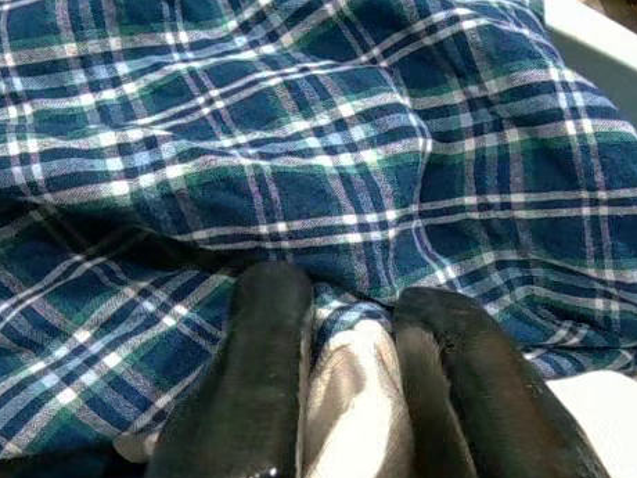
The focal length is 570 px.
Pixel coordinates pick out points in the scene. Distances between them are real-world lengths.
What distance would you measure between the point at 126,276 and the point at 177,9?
0.192ft

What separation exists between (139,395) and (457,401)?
0.202ft

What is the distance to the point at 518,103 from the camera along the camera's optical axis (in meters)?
0.113

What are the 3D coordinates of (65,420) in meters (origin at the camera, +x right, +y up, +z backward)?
(-0.045, -0.033, -0.099)

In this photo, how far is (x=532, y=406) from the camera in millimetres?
63

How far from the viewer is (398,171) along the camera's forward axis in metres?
0.112

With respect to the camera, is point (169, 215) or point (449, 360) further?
point (169, 215)

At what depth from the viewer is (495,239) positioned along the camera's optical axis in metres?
0.121

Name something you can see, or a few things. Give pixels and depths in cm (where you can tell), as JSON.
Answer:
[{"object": "white cloth", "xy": [344, 402]}, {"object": "plaid shirt", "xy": [281, 142], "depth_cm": 11.3}]

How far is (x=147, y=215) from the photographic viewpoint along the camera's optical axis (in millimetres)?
99

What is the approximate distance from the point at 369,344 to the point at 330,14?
2.94 inches

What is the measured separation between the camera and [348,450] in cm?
6.9

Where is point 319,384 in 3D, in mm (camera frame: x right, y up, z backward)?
(0, -22, -83)

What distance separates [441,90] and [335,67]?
23 mm

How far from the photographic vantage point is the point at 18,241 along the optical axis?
0.107m

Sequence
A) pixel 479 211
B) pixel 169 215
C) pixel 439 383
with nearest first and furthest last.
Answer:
pixel 439 383
pixel 169 215
pixel 479 211

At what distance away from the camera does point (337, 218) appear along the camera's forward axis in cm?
10.5

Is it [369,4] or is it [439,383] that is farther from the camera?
[369,4]
